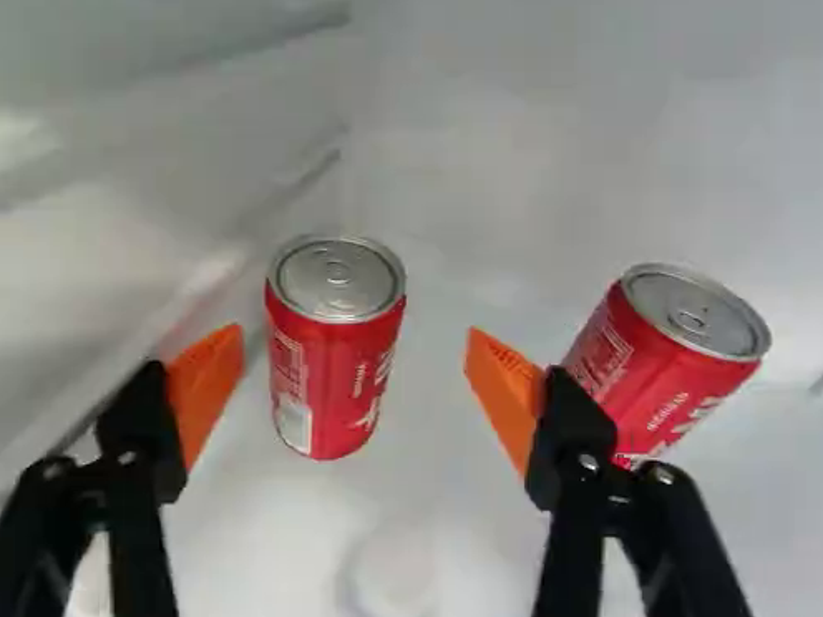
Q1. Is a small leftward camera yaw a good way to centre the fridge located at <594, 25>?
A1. No

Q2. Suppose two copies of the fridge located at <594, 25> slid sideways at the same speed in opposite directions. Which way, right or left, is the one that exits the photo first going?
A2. Right

